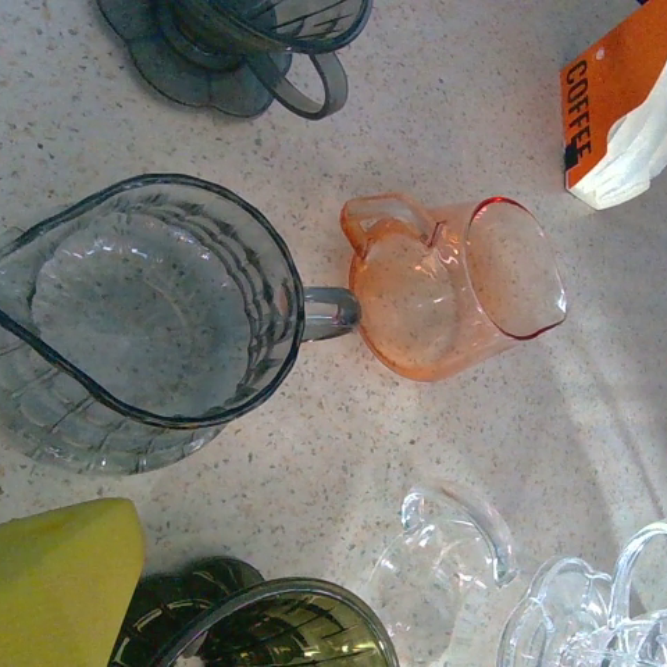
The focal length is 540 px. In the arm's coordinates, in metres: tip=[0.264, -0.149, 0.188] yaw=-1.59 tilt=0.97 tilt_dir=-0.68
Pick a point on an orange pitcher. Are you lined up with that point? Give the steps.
Orange pitcher: at (456, 284)
Where the gripper would land, going straight down: (124, 487)
Error right in the picture: about 0.116 m
Error up in the picture: about 0.095 m
Picture right, in the arm's axes = (cos(yaw), sin(yaw)) = (cos(-1.59), sin(-1.59)) = (-0.019, -1.000)
Picture up, in the arm's axes = (-sin(yaw), cos(yaw)) = (1.000, -0.019)
Move = error right * picture right + error up * picture up = 0.116 * (-0.019, -1.000) + 0.095 * (1.000, -0.019) = (0.093, -0.118) m
Target = tip + move = (0.264, -0.149) + (0.093, -0.118) = (0.357, -0.267) m
Length of the move = sqrt(0.093^2 + (-0.118)^2) = 0.150 m
Lined up (within 0.02 m)? 0.150 >= 0.02, so no
